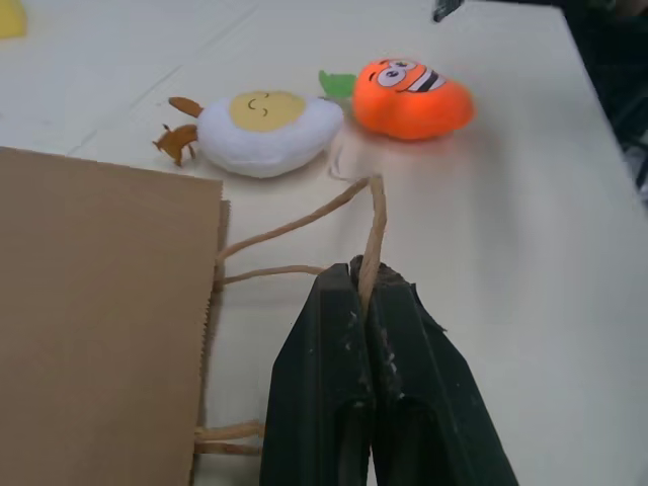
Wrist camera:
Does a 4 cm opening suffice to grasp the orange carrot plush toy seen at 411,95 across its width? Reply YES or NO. NO
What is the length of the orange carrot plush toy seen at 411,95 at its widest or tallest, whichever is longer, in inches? 3.5 in
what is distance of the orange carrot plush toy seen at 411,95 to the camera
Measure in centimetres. 27.0 cm
